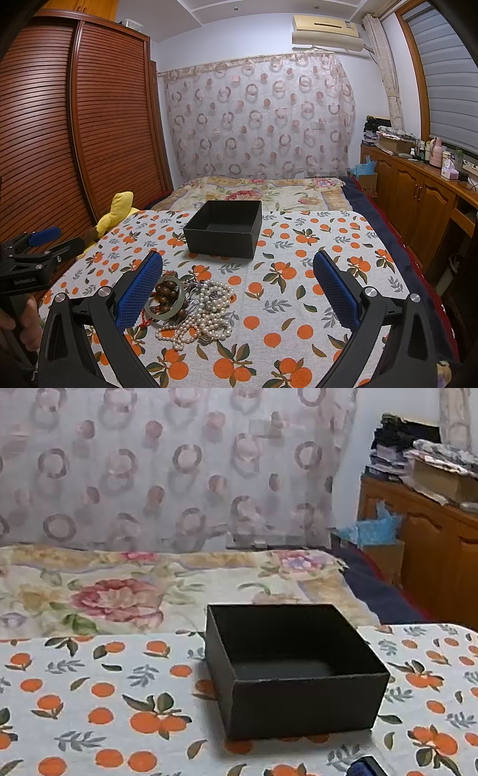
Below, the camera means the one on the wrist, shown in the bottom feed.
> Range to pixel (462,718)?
379 mm
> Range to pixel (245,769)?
301 mm
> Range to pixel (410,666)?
460 mm
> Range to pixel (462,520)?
1699 mm
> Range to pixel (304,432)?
2209 mm
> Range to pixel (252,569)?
1488 mm
